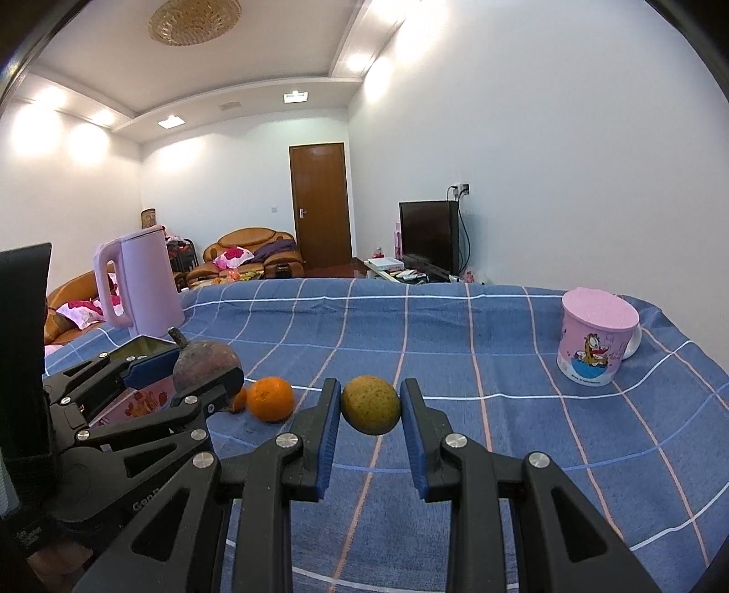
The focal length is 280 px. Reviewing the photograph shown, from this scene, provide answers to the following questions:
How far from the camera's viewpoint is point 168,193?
334.3 centimetres

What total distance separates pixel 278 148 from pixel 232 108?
1.05m

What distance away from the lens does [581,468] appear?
145 mm

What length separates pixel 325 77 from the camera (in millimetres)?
2640

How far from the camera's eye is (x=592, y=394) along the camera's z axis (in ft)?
0.72

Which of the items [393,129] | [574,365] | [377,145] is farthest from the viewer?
[377,145]

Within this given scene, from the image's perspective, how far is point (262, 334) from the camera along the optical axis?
421 millimetres

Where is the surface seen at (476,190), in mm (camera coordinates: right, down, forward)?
(625, -705, 1411)

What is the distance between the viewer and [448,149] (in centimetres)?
155.6

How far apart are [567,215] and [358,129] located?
3410 millimetres

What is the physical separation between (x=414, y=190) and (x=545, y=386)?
2237 mm

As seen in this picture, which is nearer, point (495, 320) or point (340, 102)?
point (495, 320)

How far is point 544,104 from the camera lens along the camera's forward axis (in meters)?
0.75

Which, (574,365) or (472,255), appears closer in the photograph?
(574,365)

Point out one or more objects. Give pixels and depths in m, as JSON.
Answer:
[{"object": "orange", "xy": [271, 398], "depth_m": 0.235}, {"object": "yellow-green round fruit", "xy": [372, 404], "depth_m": 0.107}, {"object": "pink cartoon cup", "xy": [595, 340], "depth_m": 0.216}]

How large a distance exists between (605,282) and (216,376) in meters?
1.13

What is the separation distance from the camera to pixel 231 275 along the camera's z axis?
2.27 meters

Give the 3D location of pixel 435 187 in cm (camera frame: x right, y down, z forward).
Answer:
(49.4, -92.0, 184.9)
